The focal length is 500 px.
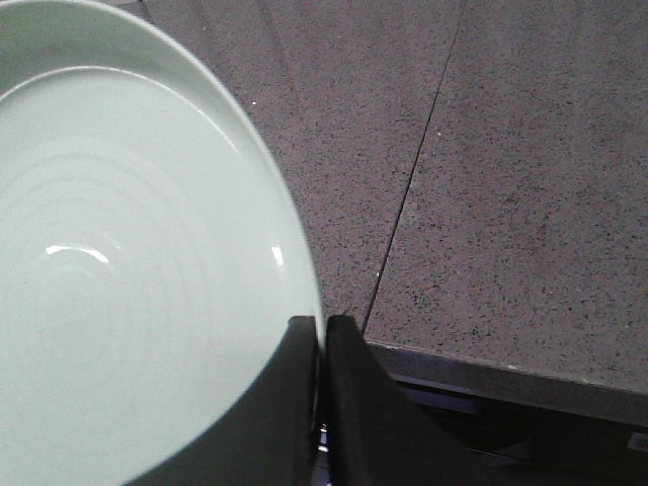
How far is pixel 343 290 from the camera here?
0.339m

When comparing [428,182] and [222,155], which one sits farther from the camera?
[428,182]

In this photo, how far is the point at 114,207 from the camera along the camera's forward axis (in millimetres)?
166

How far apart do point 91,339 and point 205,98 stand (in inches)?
3.35

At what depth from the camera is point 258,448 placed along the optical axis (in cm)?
6.6

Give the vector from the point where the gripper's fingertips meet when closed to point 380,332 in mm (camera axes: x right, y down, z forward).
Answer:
(36, 36, 195)

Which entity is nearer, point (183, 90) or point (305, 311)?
point (305, 311)

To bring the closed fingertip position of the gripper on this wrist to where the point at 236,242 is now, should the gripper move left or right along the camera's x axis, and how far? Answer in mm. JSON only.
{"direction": "left", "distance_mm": 27}

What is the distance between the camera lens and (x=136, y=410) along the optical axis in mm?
157

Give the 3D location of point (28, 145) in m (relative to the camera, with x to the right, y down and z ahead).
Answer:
(-0.101, -0.028, 0.175)

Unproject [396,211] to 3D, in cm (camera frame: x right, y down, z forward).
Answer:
(5.6, -1.2, 38.0)

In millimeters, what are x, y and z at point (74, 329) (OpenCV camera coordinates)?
(-80, 33, 164)

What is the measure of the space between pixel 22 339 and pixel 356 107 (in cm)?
37.4

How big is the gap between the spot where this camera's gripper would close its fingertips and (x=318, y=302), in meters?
0.016

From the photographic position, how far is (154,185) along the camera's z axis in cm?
16.5

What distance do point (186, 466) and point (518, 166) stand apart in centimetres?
37.9

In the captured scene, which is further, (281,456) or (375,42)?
(375,42)

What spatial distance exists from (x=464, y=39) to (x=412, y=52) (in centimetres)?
5.5

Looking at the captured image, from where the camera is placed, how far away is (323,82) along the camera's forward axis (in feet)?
1.743

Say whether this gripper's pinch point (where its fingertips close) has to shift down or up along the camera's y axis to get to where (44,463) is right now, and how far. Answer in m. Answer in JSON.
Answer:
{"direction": "down", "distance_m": 0.044}

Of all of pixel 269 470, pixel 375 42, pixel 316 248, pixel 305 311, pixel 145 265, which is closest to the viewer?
pixel 269 470

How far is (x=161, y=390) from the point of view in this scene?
0.512 feet

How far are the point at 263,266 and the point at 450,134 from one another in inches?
12.51

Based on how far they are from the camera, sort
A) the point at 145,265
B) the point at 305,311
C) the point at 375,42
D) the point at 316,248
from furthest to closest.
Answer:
the point at 375,42, the point at 316,248, the point at 145,265, the point at 305,311

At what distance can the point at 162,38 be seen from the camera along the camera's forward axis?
0.457 ft

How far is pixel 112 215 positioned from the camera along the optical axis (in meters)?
0.166

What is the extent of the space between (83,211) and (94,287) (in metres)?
0.026
